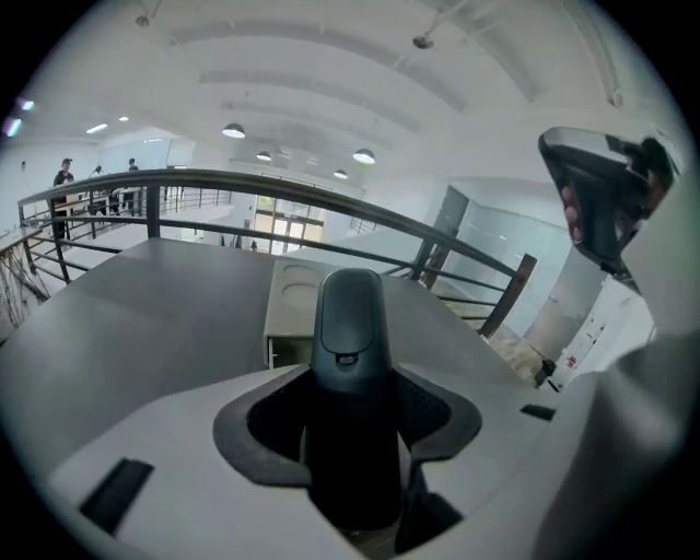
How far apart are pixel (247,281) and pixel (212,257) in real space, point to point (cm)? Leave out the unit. 23.1
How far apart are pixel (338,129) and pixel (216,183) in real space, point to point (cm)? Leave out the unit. 572.7
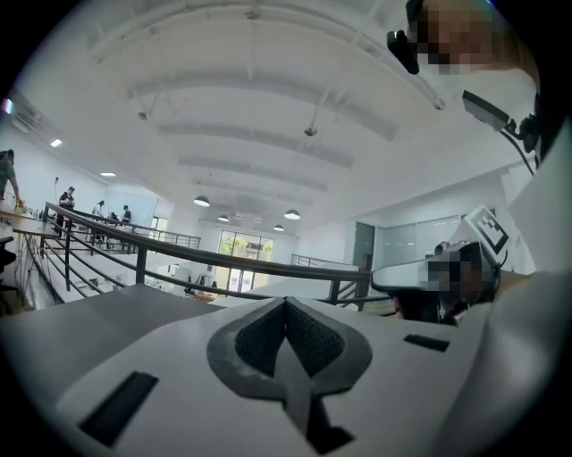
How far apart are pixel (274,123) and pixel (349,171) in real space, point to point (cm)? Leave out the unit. 260.4
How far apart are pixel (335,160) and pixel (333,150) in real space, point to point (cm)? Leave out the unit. 38.4
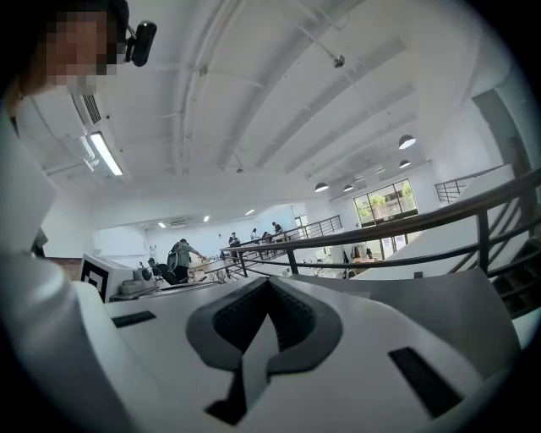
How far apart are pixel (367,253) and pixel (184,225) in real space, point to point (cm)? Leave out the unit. 1064.3
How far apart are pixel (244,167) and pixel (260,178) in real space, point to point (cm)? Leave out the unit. 76.6
